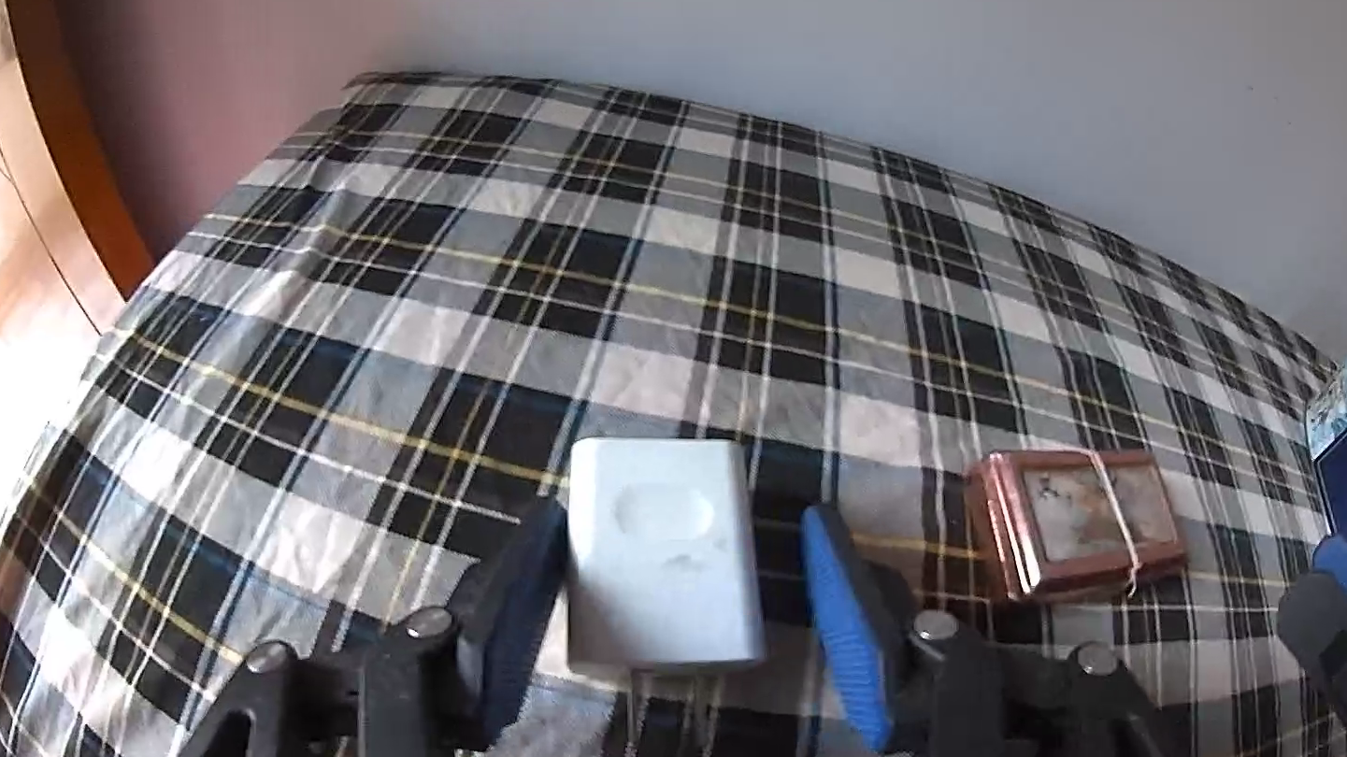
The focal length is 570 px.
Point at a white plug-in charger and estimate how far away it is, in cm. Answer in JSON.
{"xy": [661, 563], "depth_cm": 10.2}
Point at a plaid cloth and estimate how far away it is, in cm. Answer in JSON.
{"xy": [605, 311], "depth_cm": 17.1}
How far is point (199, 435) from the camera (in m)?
0.123
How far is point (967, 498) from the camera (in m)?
0.143
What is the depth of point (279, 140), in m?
0.318
